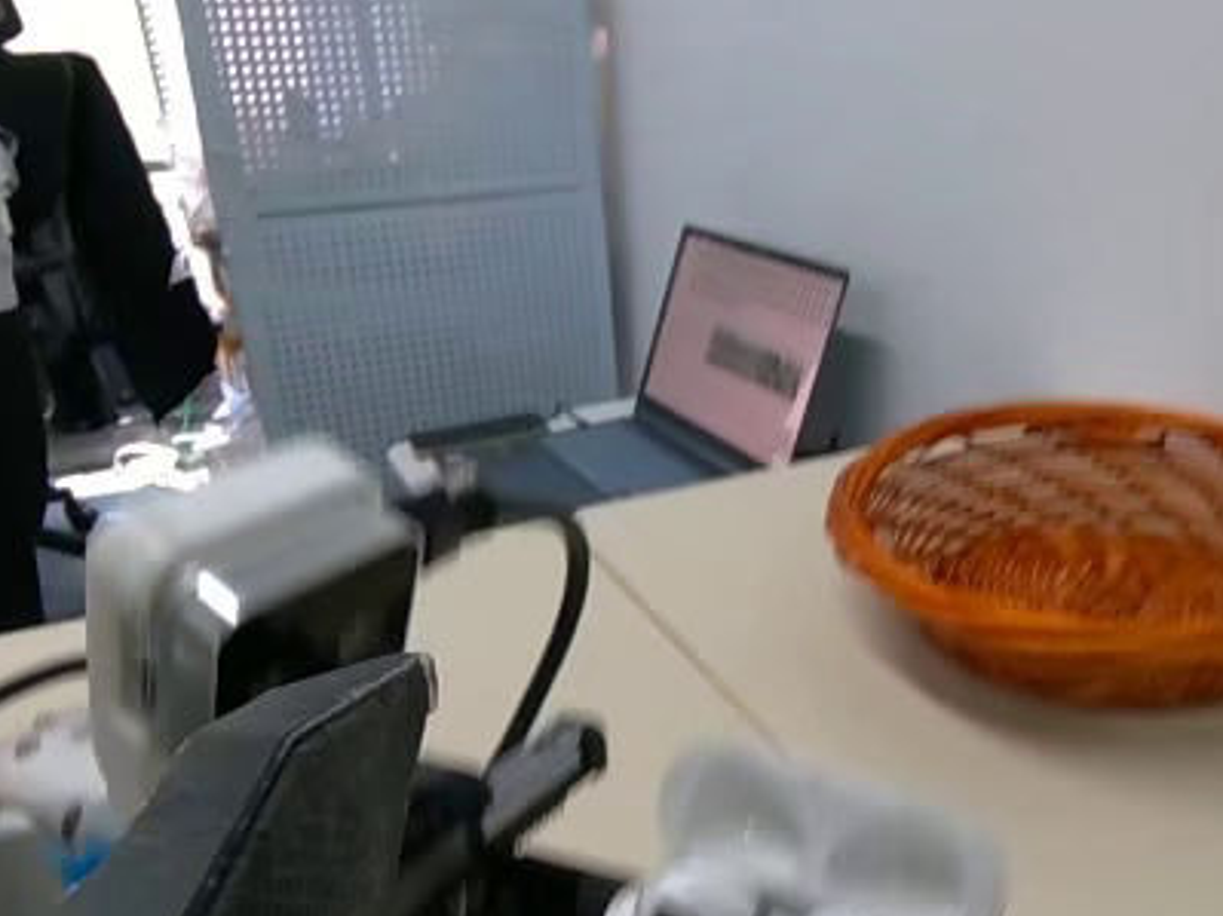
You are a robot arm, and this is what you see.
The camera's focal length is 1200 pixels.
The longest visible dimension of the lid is 0.054 m.
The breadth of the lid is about 0.018 m.
